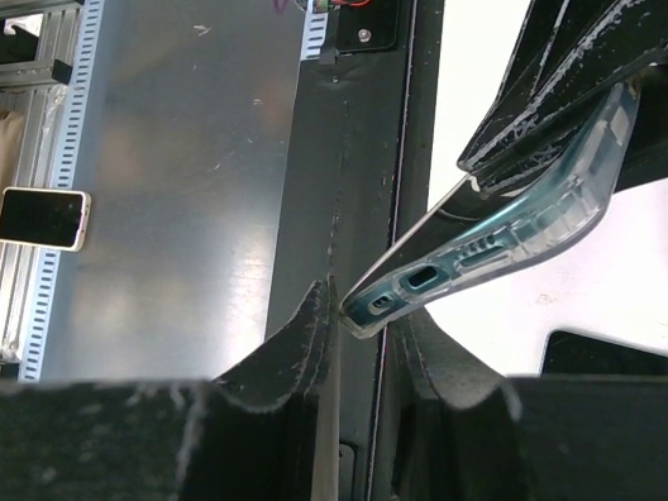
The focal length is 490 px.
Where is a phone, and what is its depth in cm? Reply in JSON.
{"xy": [37, 218], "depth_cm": 64.4}
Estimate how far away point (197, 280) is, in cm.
56.0
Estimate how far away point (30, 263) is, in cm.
65.3
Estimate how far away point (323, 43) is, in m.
0.55
